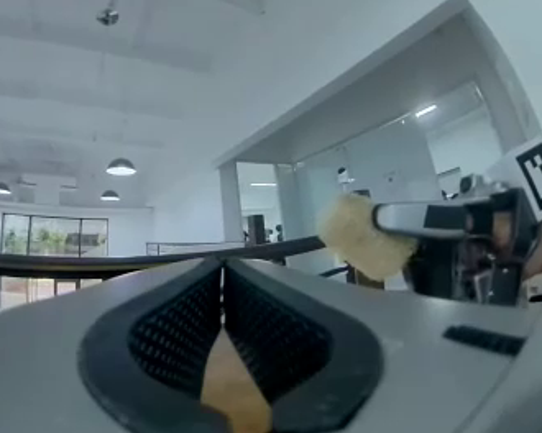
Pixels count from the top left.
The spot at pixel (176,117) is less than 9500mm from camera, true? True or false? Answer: true
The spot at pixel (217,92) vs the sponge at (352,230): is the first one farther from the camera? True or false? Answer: true
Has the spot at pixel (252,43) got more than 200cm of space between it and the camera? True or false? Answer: true
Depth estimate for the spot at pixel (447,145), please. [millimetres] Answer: approx. 4512mm
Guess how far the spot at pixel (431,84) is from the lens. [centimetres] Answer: approx. 286.7cm
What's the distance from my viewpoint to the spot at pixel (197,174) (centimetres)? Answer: approx. 472.5cm
